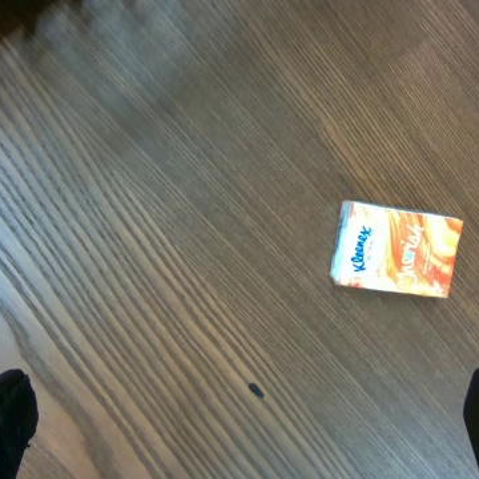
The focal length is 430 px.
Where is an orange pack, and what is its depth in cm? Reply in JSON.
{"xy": [397, 244], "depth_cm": 26.6}
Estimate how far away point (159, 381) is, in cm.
28.6
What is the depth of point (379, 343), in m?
0.299
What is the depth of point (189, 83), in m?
0.278
